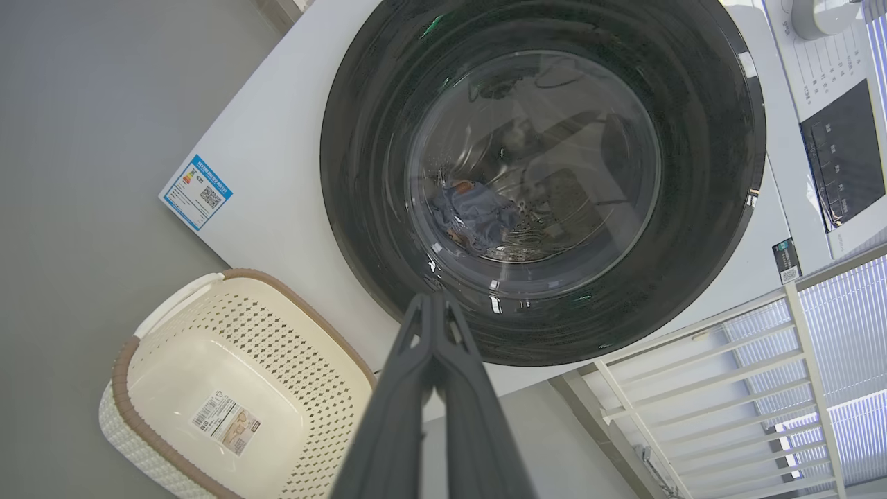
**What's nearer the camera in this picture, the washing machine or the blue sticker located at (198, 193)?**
The washing machine

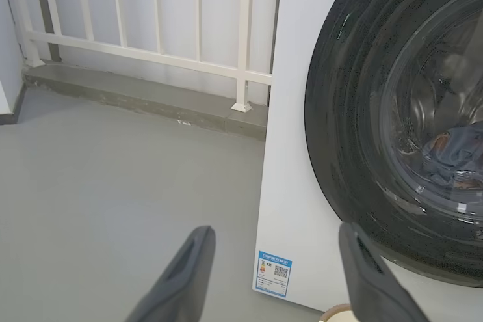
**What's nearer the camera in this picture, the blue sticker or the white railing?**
The blue sticker

